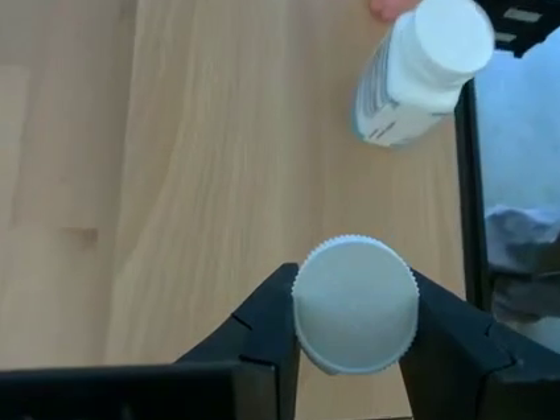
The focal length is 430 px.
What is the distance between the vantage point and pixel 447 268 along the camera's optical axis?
26.0 cm

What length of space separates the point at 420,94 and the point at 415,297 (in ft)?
0.48

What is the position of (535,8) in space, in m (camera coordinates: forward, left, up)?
(0.477, -0.299, 0.236)

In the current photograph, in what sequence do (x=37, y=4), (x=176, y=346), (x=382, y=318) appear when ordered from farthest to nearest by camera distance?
(x=37, y=4)
(x=176, y=346)
(x=382, y=318)

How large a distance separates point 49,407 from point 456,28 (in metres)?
0.21

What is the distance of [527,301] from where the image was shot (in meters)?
0.92

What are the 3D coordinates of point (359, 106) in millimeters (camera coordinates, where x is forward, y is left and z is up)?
(248, -47, 61)

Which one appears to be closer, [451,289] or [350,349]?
[350,349]

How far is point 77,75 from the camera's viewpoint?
0.28 metres

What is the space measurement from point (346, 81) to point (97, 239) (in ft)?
0.60

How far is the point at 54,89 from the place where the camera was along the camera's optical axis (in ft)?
0.92

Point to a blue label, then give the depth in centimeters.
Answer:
(377, 85), 22.5 centimeters

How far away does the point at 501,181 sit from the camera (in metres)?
1.28

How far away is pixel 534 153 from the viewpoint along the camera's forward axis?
1328 mm

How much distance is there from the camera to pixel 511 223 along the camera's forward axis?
3.091 feet

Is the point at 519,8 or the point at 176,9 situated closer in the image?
the point at 176,9

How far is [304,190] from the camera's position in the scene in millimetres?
251
